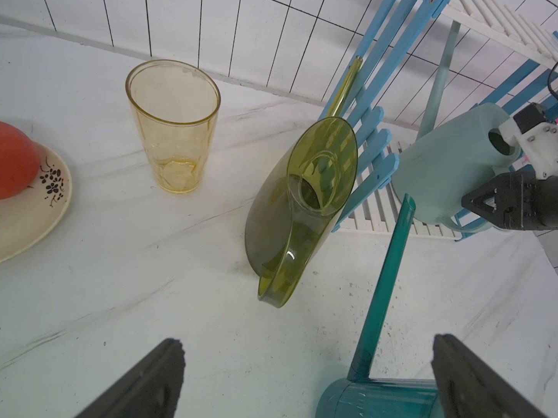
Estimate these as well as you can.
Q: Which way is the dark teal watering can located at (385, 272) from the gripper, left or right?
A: Hmm, right.
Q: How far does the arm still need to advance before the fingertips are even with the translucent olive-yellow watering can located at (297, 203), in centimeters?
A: Something like 15.5 cm.
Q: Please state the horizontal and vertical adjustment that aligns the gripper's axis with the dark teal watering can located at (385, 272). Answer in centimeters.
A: The alignment correction needed for the dark teal watering can located at (385, 272) in the tool frame is 8.8 cm right and 8.6 cm down.
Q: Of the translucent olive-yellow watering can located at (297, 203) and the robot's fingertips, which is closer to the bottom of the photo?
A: The robot's fingertips are closer to the bottom edge than the translucent olive-yellow watering can located at (297, 203).
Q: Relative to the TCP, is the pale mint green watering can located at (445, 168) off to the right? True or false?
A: true
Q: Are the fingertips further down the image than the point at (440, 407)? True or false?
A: False.
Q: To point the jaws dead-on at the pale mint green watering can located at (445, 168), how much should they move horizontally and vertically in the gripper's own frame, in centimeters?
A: The in-plane displacement from the gripper axis to the pale mint green watering can located at (445, 168) amounts to 22.8 cm right and 5.1 cm down.
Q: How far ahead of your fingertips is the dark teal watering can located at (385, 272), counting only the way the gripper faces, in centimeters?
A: The dark teal watering can located at (385, 272) is 13.3 cm ahead.
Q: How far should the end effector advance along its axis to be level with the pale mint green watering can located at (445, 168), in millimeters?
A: I'd say 307 mm.
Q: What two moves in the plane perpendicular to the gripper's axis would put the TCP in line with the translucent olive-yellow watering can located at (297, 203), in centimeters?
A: In the tool frame, pointing the fingers straight at the translucent olive-yellow watering can located at (297, 203) calls for a shift of 0.3 cm right and 2.7 cm down.
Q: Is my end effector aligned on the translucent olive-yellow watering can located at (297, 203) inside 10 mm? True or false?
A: false
